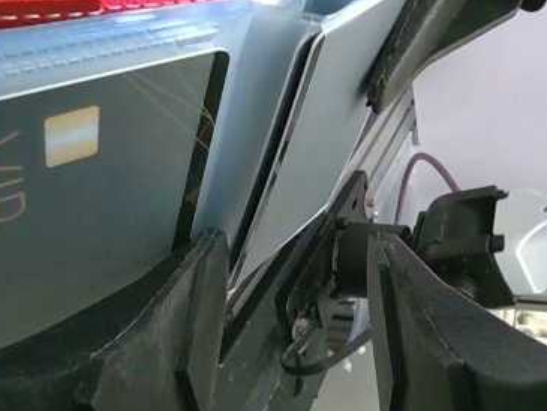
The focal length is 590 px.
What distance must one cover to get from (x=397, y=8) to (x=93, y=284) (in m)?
0.095

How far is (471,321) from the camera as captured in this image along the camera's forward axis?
0.284 feet

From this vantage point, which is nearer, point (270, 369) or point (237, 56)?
point (237, 56)

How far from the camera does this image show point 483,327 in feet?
0.277

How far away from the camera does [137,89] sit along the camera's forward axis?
97mm

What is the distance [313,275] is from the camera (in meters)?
0.447

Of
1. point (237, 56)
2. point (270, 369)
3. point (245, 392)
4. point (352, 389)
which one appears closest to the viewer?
point (237, 56)

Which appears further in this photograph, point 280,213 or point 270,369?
point 270,369

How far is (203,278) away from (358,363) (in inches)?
18.97

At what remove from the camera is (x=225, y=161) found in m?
0.130

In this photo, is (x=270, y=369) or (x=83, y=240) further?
(x=270, y=369)

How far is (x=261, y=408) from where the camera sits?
0.395m

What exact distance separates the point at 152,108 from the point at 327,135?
59 mm

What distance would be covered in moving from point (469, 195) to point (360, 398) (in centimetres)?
25.8

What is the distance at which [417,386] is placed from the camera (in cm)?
8.4

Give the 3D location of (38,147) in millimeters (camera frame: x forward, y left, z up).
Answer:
(91, 35, 9)

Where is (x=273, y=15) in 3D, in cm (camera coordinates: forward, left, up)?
(10.6, 0.0, 3.5)

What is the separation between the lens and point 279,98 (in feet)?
0.378

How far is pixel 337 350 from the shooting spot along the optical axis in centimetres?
50.1

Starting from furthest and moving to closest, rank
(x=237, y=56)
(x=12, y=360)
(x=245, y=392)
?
(x=245, y=392)
(x=237, y=56)
(x=12, y=360)

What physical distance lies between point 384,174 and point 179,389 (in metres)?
0.553

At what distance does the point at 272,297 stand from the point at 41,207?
12.27 inches

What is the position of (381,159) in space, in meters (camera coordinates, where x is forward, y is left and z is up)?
(0.627, -0.117, 0.050)
